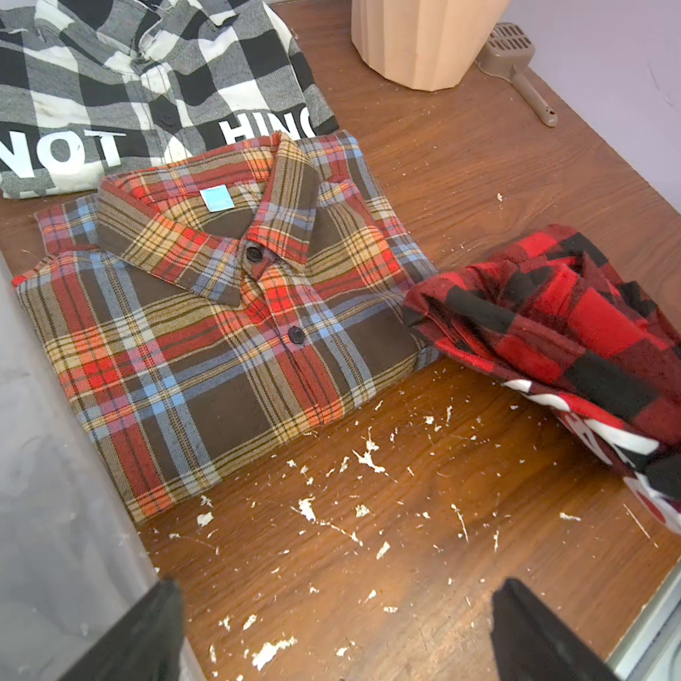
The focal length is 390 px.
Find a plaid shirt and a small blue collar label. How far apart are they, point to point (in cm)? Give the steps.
Plaid shirt: pixel (221, 331), depth ≈ 27.4 cm
Small blue collar label: pixel (217, 200), depth ≈ 29.7 cm
Gap across the image ≈ 9.7 cm
Depth gap = 29.7 - 27.4 = 2.3 cm
Total distance = √(gap across the image² + depth gap²) = √(9.7² + 2.3²) = 10.0 cm
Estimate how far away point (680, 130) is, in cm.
47.0
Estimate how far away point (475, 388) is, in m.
0.32
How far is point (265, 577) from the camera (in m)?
0.24
